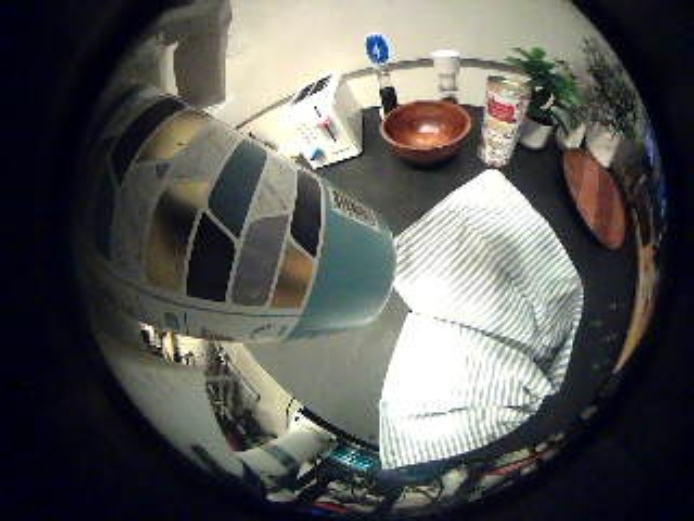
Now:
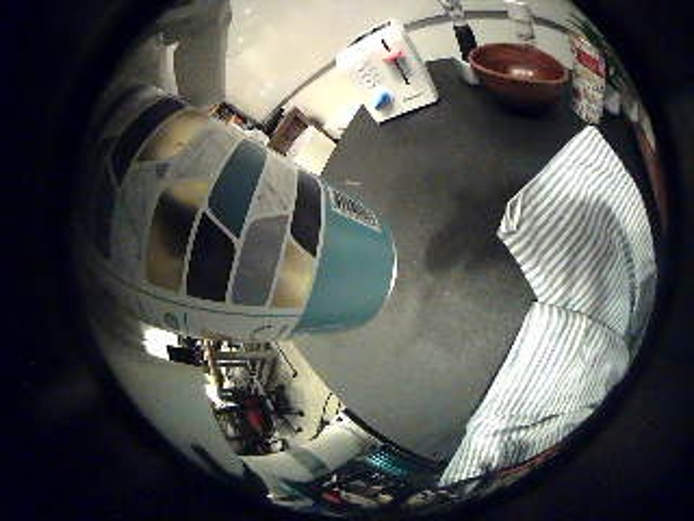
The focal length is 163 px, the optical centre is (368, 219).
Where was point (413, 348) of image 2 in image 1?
[332, 345]
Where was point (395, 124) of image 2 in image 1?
[325, 172]
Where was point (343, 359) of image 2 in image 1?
[288, 359]
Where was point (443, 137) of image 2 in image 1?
[358, 188]
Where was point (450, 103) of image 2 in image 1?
[368, 156]
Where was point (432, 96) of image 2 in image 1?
[356, 150]
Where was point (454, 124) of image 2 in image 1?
[368, 177]
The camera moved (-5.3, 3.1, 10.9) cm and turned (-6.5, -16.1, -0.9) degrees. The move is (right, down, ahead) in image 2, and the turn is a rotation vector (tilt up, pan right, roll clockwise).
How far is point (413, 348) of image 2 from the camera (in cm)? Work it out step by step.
Same point in image 1: (332, 345)
Lens distortion: too large to triangulate
Depth ≈ 17.7 cm
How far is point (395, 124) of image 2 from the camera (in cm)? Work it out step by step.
Same point in image 1: (325, 172)
Lens distortion: too large to triangulate
Depth ≈ 35.6 cm
